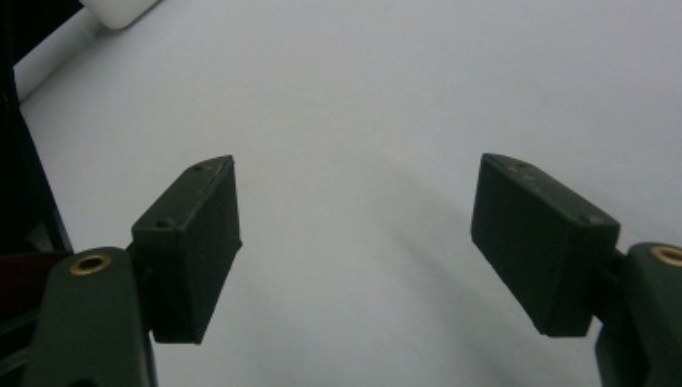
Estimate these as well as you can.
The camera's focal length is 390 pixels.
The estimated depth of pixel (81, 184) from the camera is 0.28 meters.
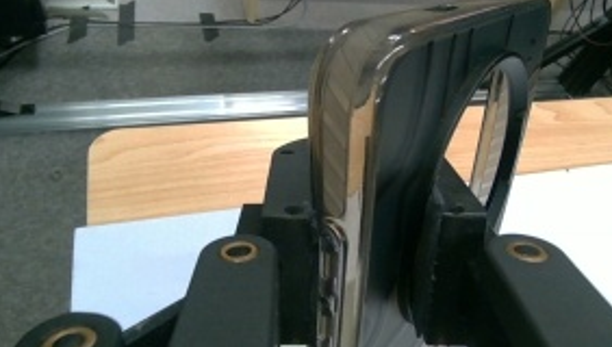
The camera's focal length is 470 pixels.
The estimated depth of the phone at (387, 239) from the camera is 0.08 meters.
